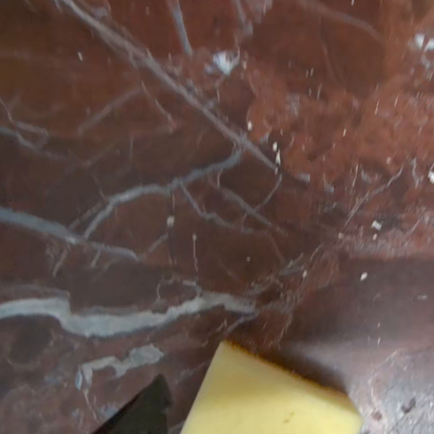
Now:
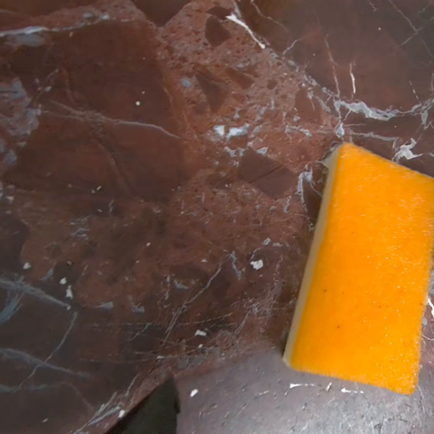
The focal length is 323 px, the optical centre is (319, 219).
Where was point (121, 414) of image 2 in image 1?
[304, 274]
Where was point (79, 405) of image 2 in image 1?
[274, 255]
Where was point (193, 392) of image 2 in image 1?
[363, 276]
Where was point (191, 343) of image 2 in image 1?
[367, 231]
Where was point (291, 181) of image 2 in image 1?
out of view
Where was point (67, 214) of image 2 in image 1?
[285, 89]
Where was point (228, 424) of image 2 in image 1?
[388, 314]
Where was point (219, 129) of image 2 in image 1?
[419, 39]
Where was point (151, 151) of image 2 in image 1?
[358, 47]
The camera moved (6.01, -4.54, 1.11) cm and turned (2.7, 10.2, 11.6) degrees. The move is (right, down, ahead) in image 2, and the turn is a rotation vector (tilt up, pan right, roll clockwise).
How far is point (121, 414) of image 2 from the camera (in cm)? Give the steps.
Same point in image 1: (304, 274)
Lens distortion: small, but non-square pixels can throw off triangulation
Depth by eye ≈ 14.6 cm
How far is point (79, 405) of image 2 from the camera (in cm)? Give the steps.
Same point in image 1: (274, 255)
Lens distortion: small, but non-square pixels can throw off triangulation
Depth by eye ≈ 14.2 cm
